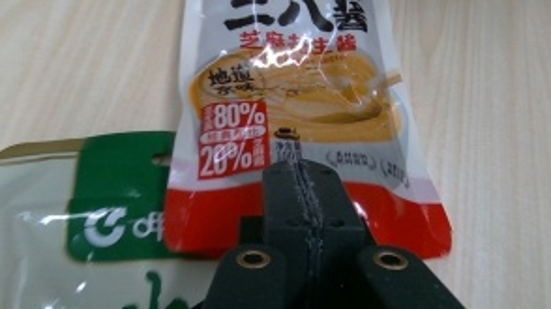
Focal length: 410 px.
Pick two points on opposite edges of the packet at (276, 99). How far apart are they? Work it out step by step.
Physical size ≈ 8.8 cm
Edge pixels: (183, 99), (410, 101)
Size in the image = sqrt((410 - 183)^2 + (101 - 99)^2) = 227 px
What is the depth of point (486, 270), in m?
0.137
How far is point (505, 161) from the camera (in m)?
0.157
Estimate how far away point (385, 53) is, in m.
0.168
